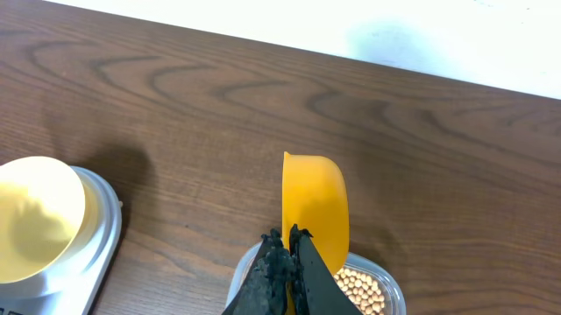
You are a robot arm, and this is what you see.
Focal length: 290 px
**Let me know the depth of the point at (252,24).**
0.427m

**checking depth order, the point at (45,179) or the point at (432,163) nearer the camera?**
the point at (45,179)

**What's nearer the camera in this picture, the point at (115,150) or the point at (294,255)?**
the point at (294,255)

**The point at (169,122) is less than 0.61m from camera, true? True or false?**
true

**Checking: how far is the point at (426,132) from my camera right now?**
0.402m

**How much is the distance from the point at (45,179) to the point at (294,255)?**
0.343m

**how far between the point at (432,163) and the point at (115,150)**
0.431m

